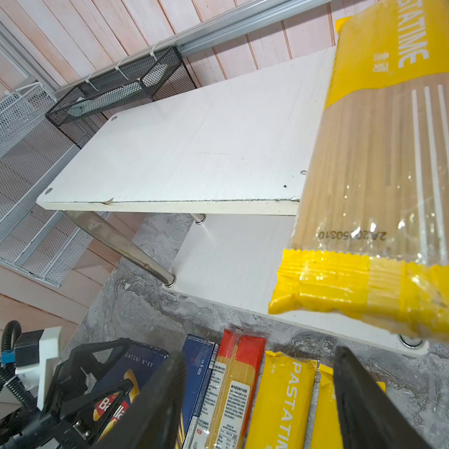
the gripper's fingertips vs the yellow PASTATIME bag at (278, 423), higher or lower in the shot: Higher
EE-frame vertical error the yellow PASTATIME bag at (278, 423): 32.7 cm down
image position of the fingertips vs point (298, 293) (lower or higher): Lower
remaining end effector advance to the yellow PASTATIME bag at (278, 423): 14.0 cm
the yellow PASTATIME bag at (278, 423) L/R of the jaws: Right
